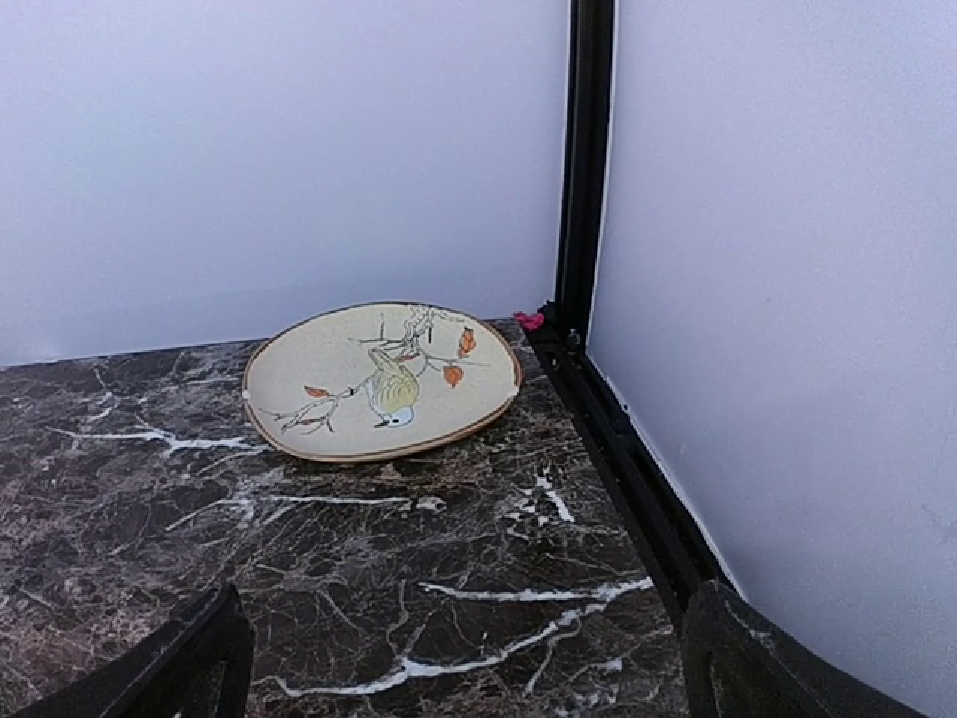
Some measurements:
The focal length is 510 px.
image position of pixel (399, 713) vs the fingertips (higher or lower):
Lower.
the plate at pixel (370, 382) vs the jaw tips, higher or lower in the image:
Higher.
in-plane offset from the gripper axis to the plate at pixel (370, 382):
Left: 2.8 inches and down: 3.4 inches.
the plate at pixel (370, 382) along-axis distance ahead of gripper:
10.3 inches.
